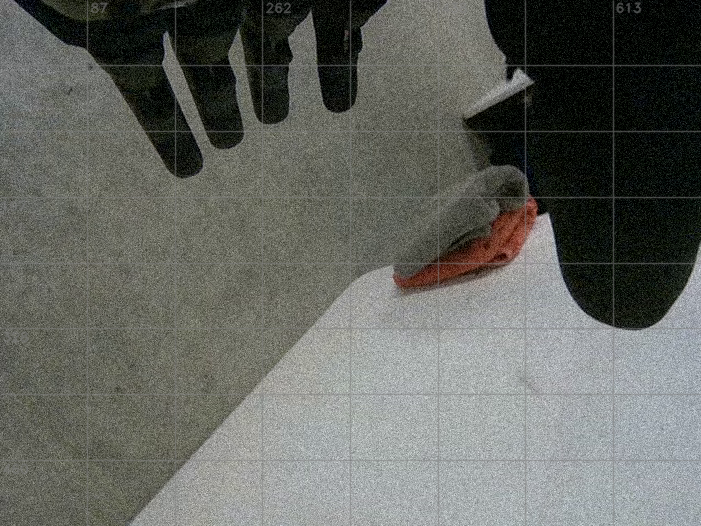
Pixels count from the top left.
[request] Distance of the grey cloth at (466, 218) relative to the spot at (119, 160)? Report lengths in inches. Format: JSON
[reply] {"answer_in": 21.8}
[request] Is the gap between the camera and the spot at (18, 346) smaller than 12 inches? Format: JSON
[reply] {"answer": false}
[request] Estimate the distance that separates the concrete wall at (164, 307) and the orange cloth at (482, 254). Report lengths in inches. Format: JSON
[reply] {"answer_in": 19.6}
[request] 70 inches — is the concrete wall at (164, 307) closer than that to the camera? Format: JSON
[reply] {"answer": true}
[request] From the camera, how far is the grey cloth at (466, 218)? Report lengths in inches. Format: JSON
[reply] {"answer_in": 24.0}
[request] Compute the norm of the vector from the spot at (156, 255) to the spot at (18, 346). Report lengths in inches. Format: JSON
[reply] {"answer_in": 8.8}
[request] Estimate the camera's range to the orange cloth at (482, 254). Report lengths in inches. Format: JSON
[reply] {"answer_in": 24.3}
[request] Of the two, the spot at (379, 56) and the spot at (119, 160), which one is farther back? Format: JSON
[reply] {"answer": "spot at (379, 56)"}
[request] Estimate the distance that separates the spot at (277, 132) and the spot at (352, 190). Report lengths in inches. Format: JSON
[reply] {"answer_in": 9.5}
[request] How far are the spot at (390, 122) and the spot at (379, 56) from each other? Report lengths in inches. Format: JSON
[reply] {"answer_in": 9.2}
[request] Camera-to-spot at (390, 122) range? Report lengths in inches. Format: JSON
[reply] {"answer_in": 51.3}
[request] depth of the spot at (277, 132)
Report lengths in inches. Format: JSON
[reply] {"answer_in": 37.7}
